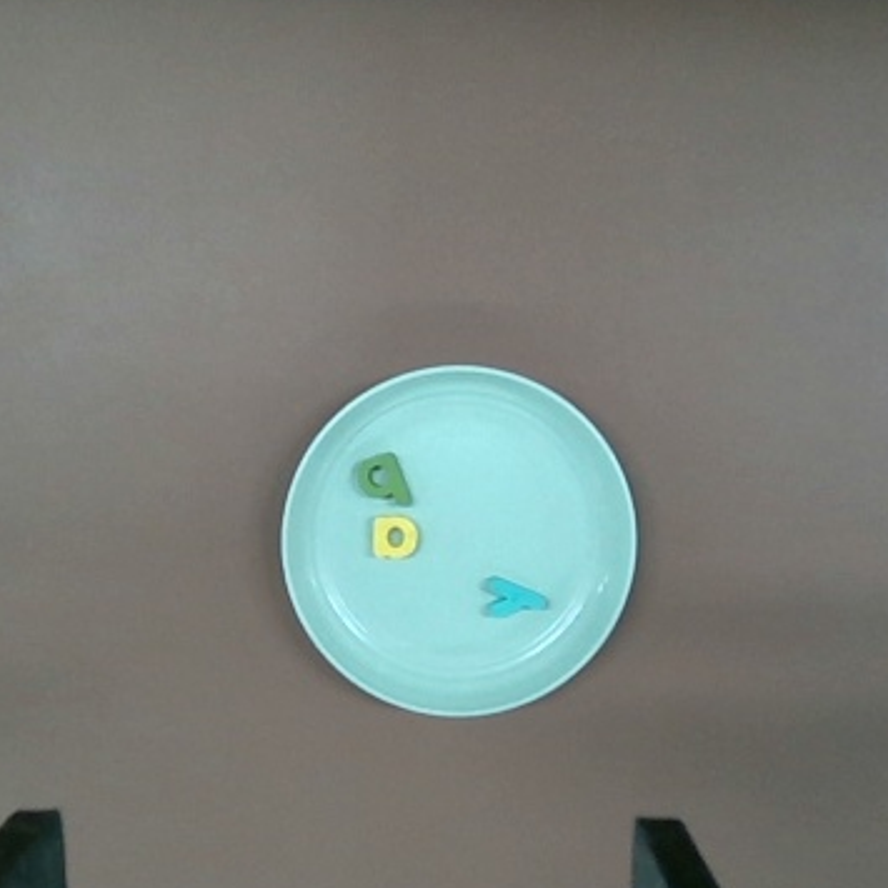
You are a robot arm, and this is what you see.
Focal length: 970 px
**Question:** Give me the width of the green plate at pixel (496, 584), please. Measure in metres. Return JSON.
**Answer:** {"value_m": 0.196}

